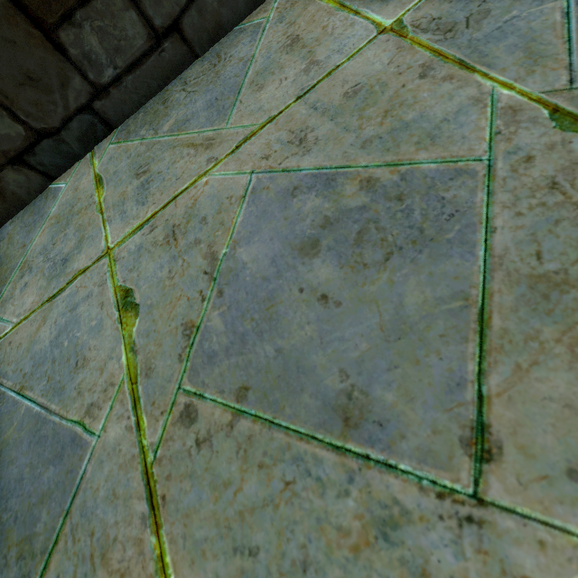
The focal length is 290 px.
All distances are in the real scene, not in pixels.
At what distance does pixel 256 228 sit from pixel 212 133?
0.51m

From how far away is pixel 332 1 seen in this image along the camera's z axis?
43.7 inches

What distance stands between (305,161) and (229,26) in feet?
3.26

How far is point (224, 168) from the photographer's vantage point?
0.97 metres

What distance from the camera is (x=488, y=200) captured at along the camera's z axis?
0.61 meters

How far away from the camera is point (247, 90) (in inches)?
43.0

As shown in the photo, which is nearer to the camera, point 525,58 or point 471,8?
point 525,58

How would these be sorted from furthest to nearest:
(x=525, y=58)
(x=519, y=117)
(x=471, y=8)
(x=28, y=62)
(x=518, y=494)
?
(x=28, y=62) > (x=471, y=8) > (x=525, y=58) > (x=519, y=117) > (x=518, y=494)

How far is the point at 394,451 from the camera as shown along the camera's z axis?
51 cm

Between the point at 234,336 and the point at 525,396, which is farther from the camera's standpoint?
the point at 234,336

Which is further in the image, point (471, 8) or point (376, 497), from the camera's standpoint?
point (471, 8)

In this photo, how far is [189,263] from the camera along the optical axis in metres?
0.86

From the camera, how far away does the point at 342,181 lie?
0.77 m

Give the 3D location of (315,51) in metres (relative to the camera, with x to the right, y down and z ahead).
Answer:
(0.09, -0.85, 1.03)

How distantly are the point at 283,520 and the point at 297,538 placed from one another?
36mm

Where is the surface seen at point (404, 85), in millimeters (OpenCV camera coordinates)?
(325, -575, 816)

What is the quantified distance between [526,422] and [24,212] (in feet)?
6.56

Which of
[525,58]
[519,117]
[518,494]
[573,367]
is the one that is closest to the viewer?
[518,494]

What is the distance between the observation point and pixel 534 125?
2.08ft

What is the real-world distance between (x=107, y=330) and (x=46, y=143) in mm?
1028

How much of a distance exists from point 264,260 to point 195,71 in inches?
43.7

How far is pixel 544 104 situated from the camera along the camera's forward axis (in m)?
0.64

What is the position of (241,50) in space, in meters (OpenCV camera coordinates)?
(-0.20, -1.01, 1.23)
